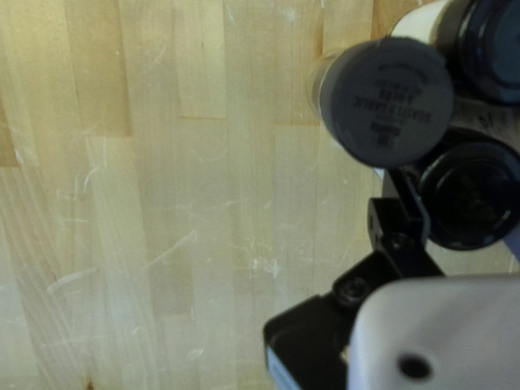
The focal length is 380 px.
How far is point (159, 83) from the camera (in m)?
0.221
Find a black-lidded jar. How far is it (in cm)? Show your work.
Pixel: (474, 182)
Edge pixels: (459, 128), (489, 244)
Size in the image = √((489 − 459)² + (244 − 128)²) = 120 px
True size ≈ 4.6 cm
Distance = focal length × true size ÷ size in the image = 380 × 4.6 ÷ 120 = 14.6 cm
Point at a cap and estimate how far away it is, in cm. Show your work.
Pixel: (387, 90)
Edge pixels: (323, 122), (451, 83)
Size in the image = √((451 − 323)² + (122 − 83)²) = 134 px
True size ≈ 4.4 cm
Distance = focal length × true size ÷ size in the image = 380 × 4.4 ÷ 134 = 12.5 cm
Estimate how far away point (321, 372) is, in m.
0.085
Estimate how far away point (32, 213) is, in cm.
23.9
